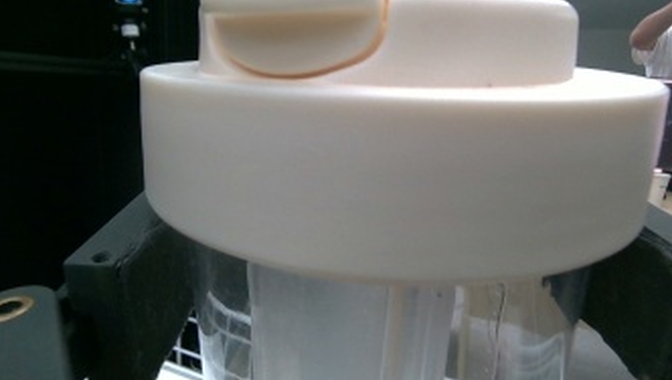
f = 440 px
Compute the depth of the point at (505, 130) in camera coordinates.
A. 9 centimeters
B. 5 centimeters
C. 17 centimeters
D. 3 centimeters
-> B.
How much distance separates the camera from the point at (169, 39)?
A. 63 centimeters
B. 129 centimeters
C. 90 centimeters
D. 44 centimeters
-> B.
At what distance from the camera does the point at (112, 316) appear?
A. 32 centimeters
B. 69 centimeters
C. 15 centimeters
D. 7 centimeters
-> D.
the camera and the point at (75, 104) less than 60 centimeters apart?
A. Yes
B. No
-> B.
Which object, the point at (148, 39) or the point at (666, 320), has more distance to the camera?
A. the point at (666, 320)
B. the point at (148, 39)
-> B.
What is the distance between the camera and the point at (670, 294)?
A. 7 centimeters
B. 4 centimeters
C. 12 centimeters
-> A.
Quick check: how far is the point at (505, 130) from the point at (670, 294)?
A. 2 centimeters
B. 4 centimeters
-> B.
